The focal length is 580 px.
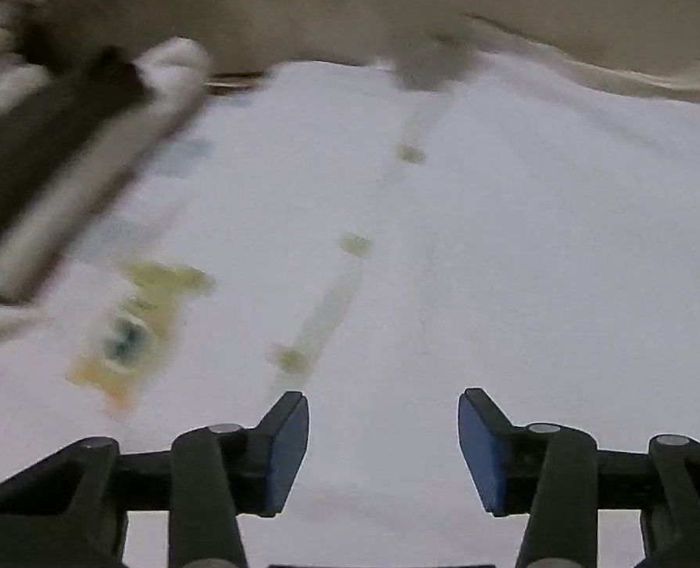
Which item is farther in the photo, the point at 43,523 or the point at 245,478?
the point at 245,478

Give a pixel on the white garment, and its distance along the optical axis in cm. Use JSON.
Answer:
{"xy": [508, 238], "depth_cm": 37.8}

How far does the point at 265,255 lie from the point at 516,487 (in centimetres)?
38.0

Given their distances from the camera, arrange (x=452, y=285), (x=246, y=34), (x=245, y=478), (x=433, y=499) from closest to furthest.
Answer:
(x=245, y=478), (x=433, y=499), (x=452, y=285), (x=246, y=34)

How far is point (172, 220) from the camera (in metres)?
0.56

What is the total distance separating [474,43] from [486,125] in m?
0.12

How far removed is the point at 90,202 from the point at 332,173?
1.036ft

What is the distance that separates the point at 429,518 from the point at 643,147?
31.9 centimetres

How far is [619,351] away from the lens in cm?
29.5

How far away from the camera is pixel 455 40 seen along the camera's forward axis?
1.783 feet

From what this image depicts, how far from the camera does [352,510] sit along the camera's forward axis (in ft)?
0.95

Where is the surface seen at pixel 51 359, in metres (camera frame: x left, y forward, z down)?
(0.272, 0.476, 0.070)

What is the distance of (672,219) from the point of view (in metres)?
0.34

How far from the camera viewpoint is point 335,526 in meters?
0.29

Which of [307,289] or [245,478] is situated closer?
[245,478]

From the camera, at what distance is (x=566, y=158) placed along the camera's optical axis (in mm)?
417

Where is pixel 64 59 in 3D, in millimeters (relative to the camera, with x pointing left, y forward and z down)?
(550, 951, -422)

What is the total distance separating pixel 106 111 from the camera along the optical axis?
2.039 feet
